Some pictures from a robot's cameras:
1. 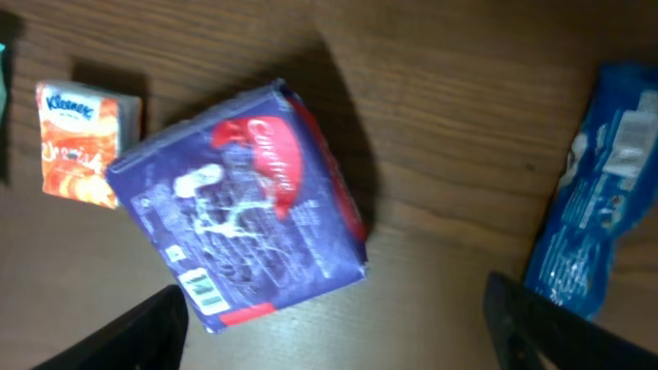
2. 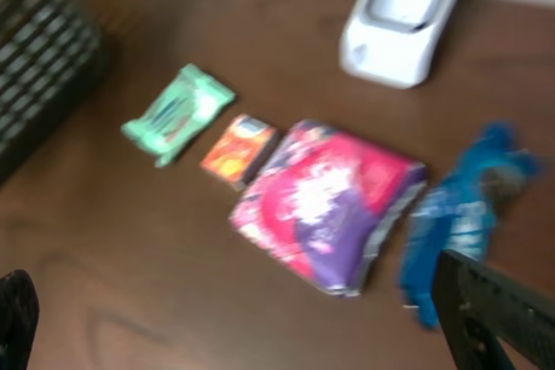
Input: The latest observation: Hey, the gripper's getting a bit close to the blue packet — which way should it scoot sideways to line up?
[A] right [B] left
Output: [A]
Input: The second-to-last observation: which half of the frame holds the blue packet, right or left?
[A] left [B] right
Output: [B]
